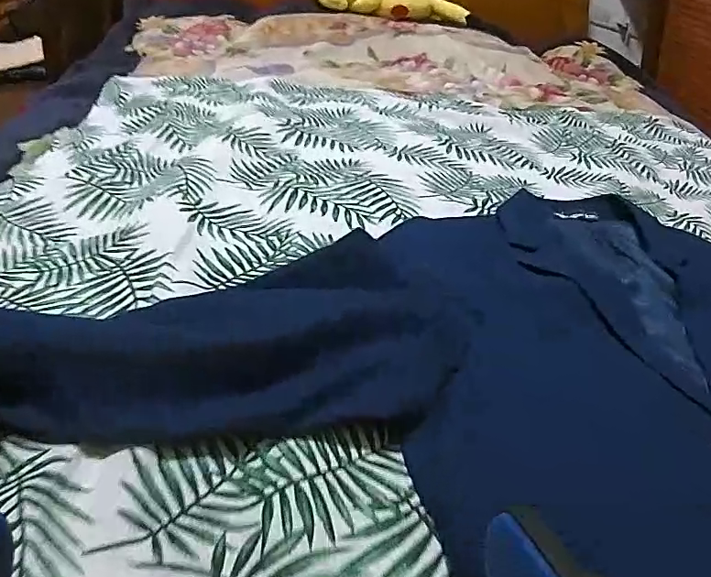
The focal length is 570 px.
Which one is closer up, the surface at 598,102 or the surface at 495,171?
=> The surface at 495,171.
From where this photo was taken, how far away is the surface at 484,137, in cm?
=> 78.0 centimetres.
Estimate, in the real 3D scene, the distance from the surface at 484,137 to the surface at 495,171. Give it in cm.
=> 13.6 centimetres.
